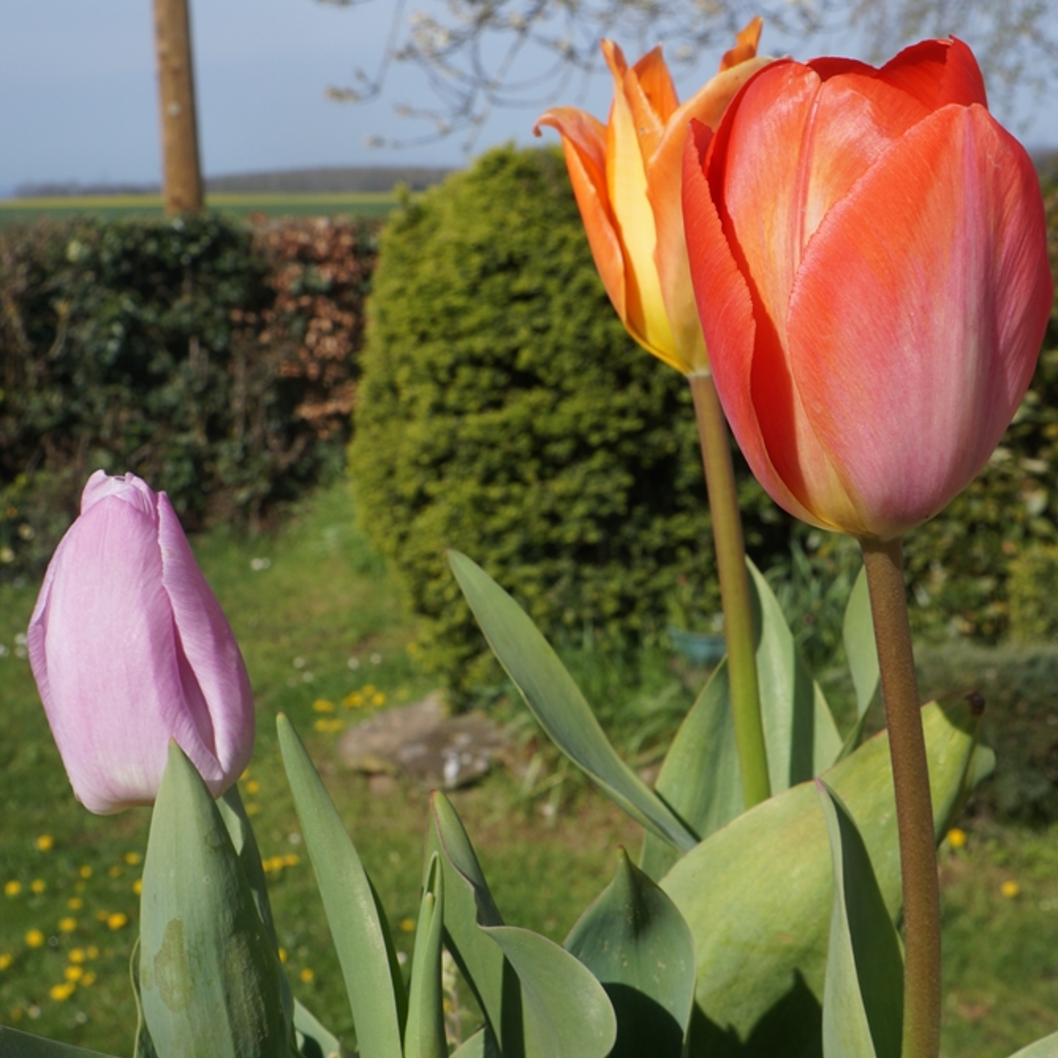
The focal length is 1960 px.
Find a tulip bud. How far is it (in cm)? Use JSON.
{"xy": [865, 280], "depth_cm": 27.7}
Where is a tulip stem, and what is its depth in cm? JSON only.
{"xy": [911, 856], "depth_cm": 31.3}
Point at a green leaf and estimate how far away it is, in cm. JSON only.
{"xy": [358, 968], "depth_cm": 34.2}
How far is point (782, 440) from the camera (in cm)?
29.2
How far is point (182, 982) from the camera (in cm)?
32.6
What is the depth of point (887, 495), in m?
0.29
